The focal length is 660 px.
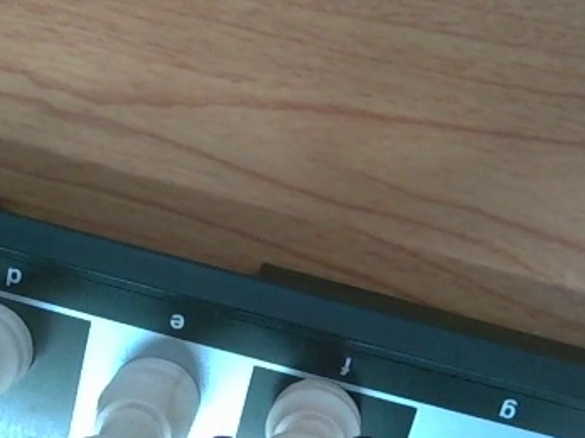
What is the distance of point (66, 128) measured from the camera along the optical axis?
0.13 meters

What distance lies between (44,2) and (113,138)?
0.096 ft

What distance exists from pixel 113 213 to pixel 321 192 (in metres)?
0.04

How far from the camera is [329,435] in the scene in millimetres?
115

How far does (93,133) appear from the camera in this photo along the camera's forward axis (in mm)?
133

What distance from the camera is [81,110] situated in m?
0.13

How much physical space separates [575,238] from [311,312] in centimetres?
5.6

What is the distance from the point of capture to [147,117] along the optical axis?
13.2 centimetres

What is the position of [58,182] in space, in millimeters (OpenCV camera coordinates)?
(-48, -7, 135)

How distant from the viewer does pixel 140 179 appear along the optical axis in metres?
0.13

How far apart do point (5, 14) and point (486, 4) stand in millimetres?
93

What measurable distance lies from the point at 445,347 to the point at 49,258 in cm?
7.5

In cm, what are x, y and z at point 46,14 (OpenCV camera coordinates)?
(-4.8, -4.0, 13.0)

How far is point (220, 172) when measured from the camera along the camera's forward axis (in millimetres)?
133

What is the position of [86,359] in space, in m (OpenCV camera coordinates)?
(-0.039, 0.027, 0.124)

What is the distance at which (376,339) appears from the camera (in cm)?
12.1

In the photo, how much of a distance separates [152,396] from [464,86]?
81mm

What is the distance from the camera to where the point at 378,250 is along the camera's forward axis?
0.13 m
